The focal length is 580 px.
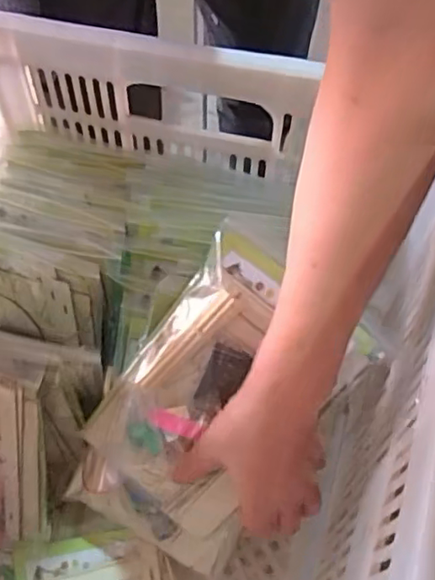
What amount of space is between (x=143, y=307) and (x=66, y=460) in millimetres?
179

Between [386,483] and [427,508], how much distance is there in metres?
0.07

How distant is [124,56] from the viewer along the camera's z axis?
44.1 cm

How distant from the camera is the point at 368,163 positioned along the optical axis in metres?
0.32

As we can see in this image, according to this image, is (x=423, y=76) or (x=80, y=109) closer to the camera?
(x=423, y=76)

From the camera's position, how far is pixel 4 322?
51.9 cm

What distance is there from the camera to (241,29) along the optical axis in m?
0.62

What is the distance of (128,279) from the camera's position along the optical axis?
1.549ft

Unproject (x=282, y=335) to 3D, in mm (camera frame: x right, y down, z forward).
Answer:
(39, 29, 358)

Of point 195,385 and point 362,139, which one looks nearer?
point 362,139

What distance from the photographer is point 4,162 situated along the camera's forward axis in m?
0.53

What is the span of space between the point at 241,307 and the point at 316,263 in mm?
119

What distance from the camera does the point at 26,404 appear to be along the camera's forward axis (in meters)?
0.40

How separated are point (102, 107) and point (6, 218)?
0.419 feet

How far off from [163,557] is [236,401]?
201 millimetres

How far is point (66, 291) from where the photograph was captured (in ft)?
1.50

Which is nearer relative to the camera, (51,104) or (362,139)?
(362,139)

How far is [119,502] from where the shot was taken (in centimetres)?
46.7

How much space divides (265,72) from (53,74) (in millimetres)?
173

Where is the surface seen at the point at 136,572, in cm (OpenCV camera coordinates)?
(-7.1, 24.9, 48.0)

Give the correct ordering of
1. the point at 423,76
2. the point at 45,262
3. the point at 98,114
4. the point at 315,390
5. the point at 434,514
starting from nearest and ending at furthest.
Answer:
the point at 434,514, the point at 423,76, the point at 315,390, the point at 45,262, the point at 98,114

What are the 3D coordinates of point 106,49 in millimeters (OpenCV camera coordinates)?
(-83, -175, 439)

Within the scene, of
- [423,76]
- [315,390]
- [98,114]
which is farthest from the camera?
[98,114]
